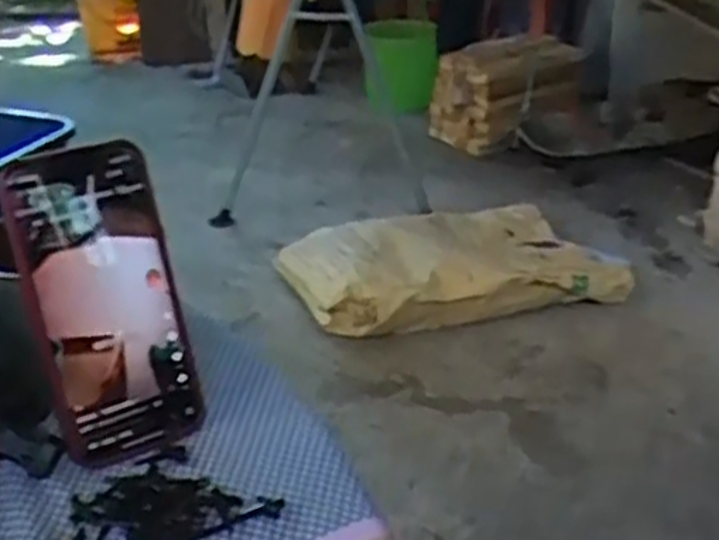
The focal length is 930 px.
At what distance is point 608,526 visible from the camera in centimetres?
162.9

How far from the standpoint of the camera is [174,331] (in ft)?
1.650

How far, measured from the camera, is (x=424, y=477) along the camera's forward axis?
1.719 meters

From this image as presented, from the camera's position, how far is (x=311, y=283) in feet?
7.205

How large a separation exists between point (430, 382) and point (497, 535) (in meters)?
0.508

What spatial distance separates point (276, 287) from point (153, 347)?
5.857ft

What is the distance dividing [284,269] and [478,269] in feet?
1.705

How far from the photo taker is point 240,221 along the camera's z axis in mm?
2906

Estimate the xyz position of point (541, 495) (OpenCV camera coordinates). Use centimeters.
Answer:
(32.5, 40.3, 168.8)

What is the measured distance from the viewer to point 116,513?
0.440 metres

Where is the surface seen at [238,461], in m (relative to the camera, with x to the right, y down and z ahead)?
(-0.064, 0.101, 0.491)

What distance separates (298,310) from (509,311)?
495 mm

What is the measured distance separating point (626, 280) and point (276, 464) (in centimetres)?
193.6

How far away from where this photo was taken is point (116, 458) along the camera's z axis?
1.577 feet

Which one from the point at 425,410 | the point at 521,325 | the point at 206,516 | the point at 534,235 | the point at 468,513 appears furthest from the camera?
the point at 534,235

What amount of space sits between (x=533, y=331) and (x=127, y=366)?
1864 millimetres

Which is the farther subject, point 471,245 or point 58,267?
point 471,245

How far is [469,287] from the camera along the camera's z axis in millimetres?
2166

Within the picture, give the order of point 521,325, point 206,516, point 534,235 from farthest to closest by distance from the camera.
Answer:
point 534,235
point 521,325
point 206,516

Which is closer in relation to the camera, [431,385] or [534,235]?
[431,385]

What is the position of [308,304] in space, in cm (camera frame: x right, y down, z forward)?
(-11.9, 8.1, 217.5)

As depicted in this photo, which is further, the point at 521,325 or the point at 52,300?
the point at 521,325

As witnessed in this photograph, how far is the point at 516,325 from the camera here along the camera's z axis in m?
2.242
